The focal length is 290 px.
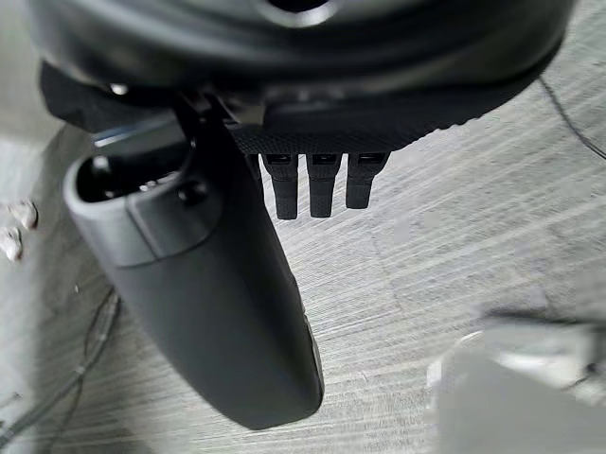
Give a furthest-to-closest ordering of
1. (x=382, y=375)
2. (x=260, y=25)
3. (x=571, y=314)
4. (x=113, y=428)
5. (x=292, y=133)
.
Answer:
1. (x=113, y=428)
2. (x=382, y=375)
3. (x=571, y=314)
4. (x=292, y=133)
5. (x=260, y=25)

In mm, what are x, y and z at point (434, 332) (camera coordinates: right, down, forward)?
(247, 200, 560)

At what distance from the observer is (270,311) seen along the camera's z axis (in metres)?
0.065

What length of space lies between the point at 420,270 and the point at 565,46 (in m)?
0.505

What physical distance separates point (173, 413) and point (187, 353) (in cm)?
108.5

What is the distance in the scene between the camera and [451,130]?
60.5 cm

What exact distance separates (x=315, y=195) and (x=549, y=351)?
1.784 ft

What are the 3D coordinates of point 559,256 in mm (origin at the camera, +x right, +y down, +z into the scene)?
(427, 44, 482)

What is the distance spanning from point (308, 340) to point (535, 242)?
0.580 metres

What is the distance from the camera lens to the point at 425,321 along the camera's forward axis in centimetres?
57.1

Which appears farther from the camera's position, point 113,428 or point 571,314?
point 113,428

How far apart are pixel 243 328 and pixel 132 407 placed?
128.9cm

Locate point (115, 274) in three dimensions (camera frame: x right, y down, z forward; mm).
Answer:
(-35, 8, 52)

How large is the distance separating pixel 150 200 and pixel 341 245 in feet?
2.175

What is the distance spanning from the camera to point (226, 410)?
74 mm

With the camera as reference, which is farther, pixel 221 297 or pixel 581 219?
pixel 581 219

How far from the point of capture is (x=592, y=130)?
1.593 ft

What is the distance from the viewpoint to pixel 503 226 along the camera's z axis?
1.737 ft

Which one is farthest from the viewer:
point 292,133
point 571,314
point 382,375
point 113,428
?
point 113,428

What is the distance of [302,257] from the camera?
0.754 meters

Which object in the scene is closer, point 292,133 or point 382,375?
point 292,133

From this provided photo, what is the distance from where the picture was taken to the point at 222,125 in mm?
56

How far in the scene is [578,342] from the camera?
44.6 centimetres
